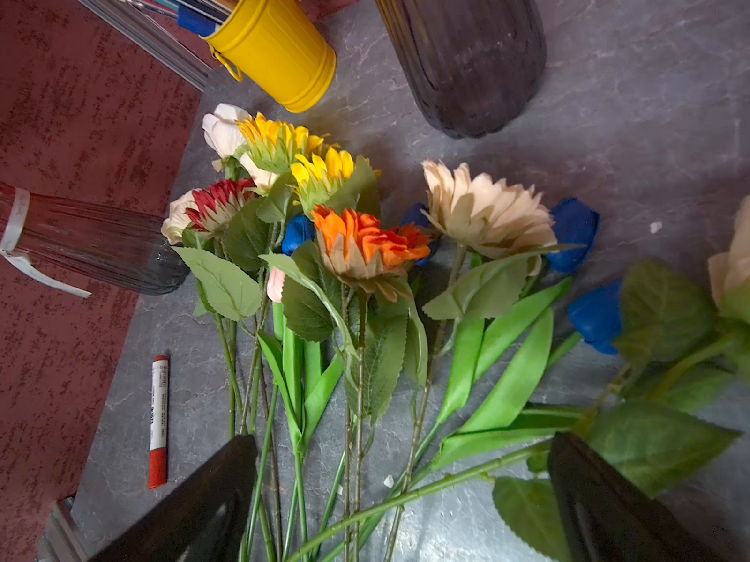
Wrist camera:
<question>Compute the x-y correction (gripper frame, no approach) needed to point the gripper at the stem at x=405, y=498. I need it in centimetres.</question>
<answer>right 0.4 cm and down 11.4 cm</answer>
<question>find the forward offset of the marker at x=161, y=364 from the fingertips along the gripper's pointing direction
I need it in centimetres.</question>
<answer>25.4 cm</answer>
<question>State the lateral offset of the marker at x=161, y=364 with respect to the gripper tips. I need it in centimetres.</question>
<answer>left 31.1 cm</answer>
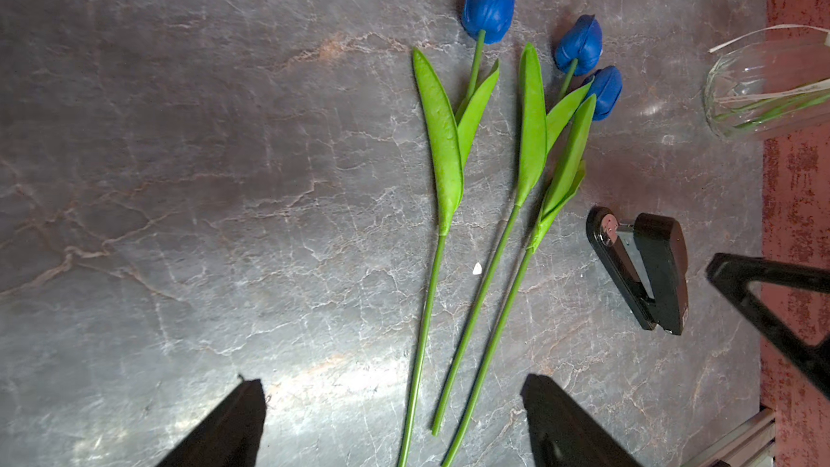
<question>Compute the x-y correction (gripper frame, no approach) needed to point the gripper at the blue tulip at x=490, y=0. I need it in centimetres.</question>
<answer>right 6.1 cm and up 10.6 cm</answer>
<question>find the forward offset of the blue tulip at x=490, y=0 from the fingertips along the gripper's pointing direction
I need it in centimetres.</question>
<answer>17.9 cm</answer>
